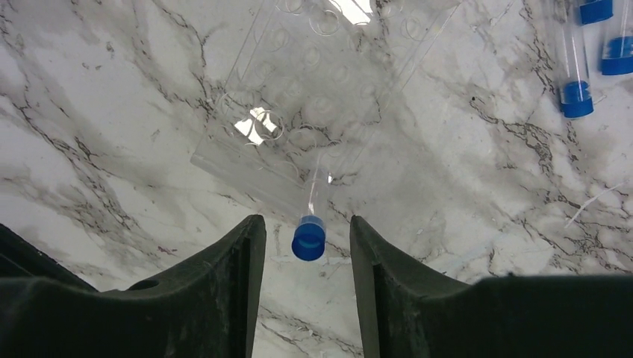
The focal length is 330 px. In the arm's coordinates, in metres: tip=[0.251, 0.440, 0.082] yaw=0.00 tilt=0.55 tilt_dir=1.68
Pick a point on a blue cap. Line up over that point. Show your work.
Blue cap: pixel (308, 240)
Spot straight below the gripper: (306, 222)
Error right in the picture ≈ 0.003 m
Error up in the picture ≈ 0.005 m (measured in the arm's xy plane; from this camera angle, the point appears below the landing spot)
Picture right, in the arm's axes = (cos(yaw), sin(yaw)) = (cos(0.00), sin(0.00)) = (1.000, 0.000)
Picture up, in the arm's axes = (-sin(yaw), cos(yaw)) = (0.000, 1.000)
Move = error right × picture right + error up × picture up = 0.003 × (1.000, 0.000) + 0.005 × (0.000, 1.000) = (0.003, 0.005) m
Target = tip + move = (0.251, 0.440) + (0.003, 0.005) = (0.254, 0.445) m
Length of the move = √(0.003² + 0.005²) = 0.006 m
Lined up already (within 0.02 m)? 0.006 < 0.02, so yes
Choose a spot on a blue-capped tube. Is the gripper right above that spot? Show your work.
Blue-capped tube: pixel (572, 50)
Spot straight below the gripper: (306, 222)
Error right in the picture ≈ 0.134 m
Error up in the picture ≈ 0.075 m
Picture right, in the arm's axes = (cos(yaw), sin(yaw)) = (cos(0.00), sin(0.00)) = (1.000, 0.000)
Picture up, in the arm's axes = (-sin(yaw), cos(yaw)) = (0.000, 1.000)
Move = error right × picture right + error up × picture up = 0.134 × (1.000, 0.000) + 0.075 × (0.000, 1.000) = (0.134, 0.075) m
Target = tip + move = (0.251, 0.440) + (0.134, 0.075) = (0.385, 0.515) m
Length of the move = √(0.134² + 0.075²) = 0.154 m
Lined up (within 0.02 m)? 0.154 ≥ 0.02, so no
